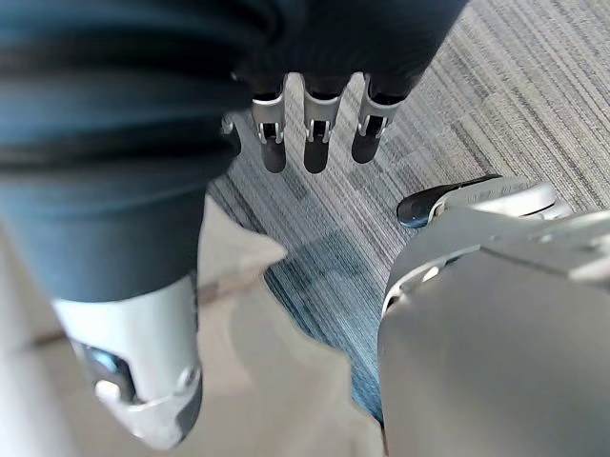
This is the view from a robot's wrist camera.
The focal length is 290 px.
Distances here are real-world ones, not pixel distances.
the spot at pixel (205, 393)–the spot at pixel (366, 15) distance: 22 cm
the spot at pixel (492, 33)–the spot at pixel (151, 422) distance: 74 cm
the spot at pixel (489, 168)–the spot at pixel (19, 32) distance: 64 cm
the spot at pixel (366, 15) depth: 6 cm
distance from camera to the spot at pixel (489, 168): 53 cm
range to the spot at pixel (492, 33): 53 cm
